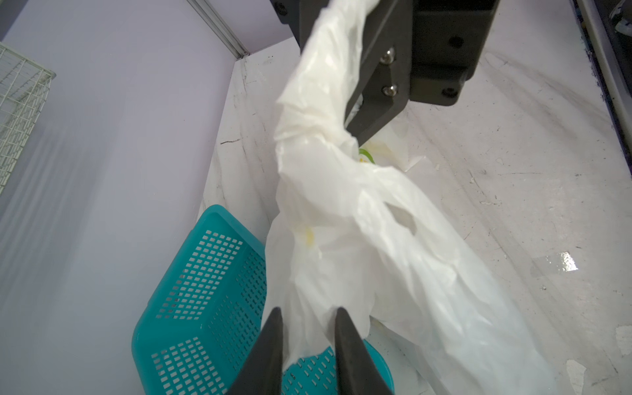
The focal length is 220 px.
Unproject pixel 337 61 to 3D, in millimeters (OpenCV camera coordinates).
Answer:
(8, -37, 66)

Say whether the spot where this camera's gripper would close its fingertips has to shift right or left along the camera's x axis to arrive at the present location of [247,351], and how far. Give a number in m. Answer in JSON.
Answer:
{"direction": "left", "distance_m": 0.107}

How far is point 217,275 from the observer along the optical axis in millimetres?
428

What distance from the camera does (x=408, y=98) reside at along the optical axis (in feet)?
0.424

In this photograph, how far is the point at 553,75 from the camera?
0.304 metres

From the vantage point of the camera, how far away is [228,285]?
1.440 ft

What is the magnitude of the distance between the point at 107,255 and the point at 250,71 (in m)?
0.532

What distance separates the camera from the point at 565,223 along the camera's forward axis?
0.254 metres

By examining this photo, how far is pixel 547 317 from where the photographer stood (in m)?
0.239

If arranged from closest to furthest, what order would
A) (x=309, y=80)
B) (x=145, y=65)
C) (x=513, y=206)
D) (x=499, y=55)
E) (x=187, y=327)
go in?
(x=309, y=80), (x=513, y=206), (x=499, y=55), (x=187, y=327), (x=145, y=65)

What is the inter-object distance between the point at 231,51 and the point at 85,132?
1.561 feet

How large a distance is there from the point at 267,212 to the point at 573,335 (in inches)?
17.24

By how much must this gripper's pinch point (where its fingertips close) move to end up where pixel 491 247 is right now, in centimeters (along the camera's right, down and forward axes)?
(22.8, 1.1, 18.3)

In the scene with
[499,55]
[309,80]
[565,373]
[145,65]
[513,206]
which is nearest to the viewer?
[309,80]

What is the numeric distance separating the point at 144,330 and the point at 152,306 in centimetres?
3.8

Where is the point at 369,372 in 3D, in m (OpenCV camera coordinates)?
(0.017, 0.046, 0.062)

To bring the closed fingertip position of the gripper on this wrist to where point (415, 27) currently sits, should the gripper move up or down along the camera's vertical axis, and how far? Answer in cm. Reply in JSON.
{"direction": "up", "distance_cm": 12.2}

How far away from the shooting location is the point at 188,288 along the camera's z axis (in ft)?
1.310

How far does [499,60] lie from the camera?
341 millimetres

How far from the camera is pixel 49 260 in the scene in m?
0.346

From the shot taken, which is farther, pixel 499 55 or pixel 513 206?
pixel 499 55

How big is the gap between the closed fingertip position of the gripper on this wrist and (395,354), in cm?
26.7

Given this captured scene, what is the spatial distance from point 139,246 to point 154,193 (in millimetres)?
108

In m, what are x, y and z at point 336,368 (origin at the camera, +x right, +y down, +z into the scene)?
(0.010, 0.059, 0.080)

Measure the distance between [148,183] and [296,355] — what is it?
0.526m

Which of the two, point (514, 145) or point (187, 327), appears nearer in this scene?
point (514, 145)

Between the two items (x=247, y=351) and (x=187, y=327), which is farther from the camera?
(x=187, y=327)
